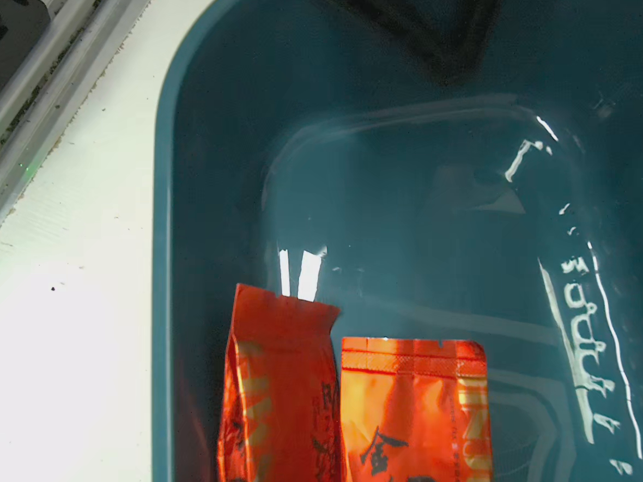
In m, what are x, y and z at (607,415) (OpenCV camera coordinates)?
(0.124, 0.072, 0.163)

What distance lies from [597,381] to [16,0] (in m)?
0.45

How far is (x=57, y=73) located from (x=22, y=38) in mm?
31

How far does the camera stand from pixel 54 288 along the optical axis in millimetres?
224

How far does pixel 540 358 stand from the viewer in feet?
0.56

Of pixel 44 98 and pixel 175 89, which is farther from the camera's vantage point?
pixel 44 98

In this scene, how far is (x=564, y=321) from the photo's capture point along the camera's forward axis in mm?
173

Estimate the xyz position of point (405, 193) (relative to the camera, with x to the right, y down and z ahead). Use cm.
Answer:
(4.1, -2.0, 18.8)

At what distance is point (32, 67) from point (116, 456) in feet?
0.91

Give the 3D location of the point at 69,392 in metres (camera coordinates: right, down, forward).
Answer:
(-0.154, 0.087, 0.204)

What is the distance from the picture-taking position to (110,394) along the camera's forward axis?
211 mm

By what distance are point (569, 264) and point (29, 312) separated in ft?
0.99

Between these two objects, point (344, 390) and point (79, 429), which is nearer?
point (344, 390)

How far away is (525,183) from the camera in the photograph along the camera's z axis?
0.19 m

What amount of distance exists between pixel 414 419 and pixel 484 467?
2.2 centimetres

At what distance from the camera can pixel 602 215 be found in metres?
0.18

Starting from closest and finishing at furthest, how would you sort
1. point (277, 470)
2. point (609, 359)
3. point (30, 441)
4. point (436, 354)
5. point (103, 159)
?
1. point (277, 470)
2. point (436, 354)
3. point (609, 359)
4. point (30, 441)
5. point (103, 159)

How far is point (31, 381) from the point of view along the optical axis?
0.20 meters

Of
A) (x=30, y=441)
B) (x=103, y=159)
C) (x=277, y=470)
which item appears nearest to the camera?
(x=277, y=470)

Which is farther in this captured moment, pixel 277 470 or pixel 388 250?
pixel 388 250

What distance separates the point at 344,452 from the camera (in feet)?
0.37

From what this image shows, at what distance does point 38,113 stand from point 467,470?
1.111ft

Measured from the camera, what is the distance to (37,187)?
0.25 meters
